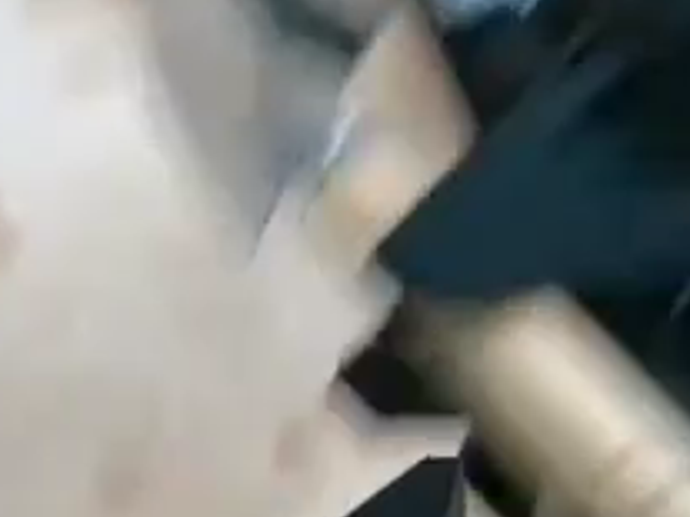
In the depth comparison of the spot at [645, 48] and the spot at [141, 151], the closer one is the spot at [645, 48].
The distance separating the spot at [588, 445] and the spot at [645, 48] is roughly 3 inches.
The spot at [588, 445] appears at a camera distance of 5 inches.
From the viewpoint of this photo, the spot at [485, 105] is 25 inches away.
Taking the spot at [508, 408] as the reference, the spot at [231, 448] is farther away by 12 inches.
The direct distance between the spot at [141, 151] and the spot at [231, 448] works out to 5 inches.
